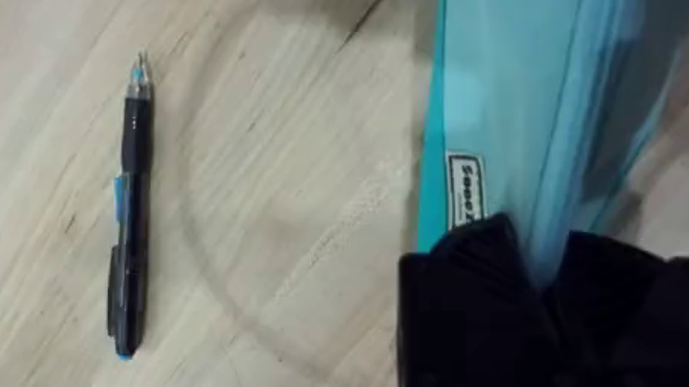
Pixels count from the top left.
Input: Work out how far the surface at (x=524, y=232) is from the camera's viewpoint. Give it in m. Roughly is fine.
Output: The depth is 0.17 metres.
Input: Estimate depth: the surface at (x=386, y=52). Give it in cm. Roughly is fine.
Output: The surface at (x=386, y=52) sits about 25 centimetres away.
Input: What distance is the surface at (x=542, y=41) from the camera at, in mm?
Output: Looks like 166 millimetres.
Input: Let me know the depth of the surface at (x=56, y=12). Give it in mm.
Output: The surface at (x=56, y=12) sits about 269 millimetres away.
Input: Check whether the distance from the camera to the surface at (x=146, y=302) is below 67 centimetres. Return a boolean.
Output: true
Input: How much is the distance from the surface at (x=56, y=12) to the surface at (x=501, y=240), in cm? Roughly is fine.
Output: roughly 23 centimetres
